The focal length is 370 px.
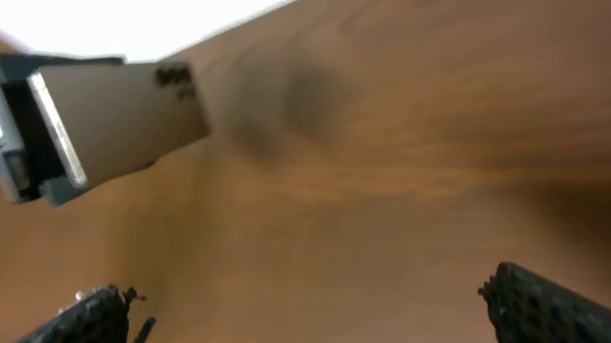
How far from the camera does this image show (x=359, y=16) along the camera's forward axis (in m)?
0.463

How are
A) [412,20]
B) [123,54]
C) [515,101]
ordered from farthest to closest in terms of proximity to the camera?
[123,54] > [412,20] > [515,101]

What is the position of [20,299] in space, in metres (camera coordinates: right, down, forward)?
(-0.515, 0.232, 0.635)

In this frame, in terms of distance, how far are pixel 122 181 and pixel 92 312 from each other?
60.1cm

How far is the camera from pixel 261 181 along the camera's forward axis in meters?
0.431

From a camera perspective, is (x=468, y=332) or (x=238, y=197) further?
(x=238, y=197)

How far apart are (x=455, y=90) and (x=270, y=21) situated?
13.48 inches

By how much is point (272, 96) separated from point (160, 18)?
332mm

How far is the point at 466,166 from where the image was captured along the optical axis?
0.305 m

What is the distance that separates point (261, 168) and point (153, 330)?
23.0 cm

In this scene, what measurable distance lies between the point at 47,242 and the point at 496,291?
80.5 centimetres

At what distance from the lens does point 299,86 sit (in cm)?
46.7

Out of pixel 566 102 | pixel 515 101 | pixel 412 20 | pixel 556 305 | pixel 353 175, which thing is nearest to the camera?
pixel 556 305

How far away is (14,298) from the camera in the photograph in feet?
2.146

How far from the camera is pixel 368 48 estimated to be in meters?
0.428

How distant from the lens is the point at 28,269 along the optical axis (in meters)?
0.672

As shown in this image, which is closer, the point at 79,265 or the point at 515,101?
the point at 515,101

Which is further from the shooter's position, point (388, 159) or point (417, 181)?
point (388, 159)

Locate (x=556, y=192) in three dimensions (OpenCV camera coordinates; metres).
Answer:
(0.179, 0.015, 0.262)

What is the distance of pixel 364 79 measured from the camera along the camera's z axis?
41.0 cm

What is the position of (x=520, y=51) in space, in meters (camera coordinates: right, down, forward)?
(0.190, -0.106, 0.324)

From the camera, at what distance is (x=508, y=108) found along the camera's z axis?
30.8 centimetres

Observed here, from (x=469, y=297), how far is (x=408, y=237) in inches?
2.52
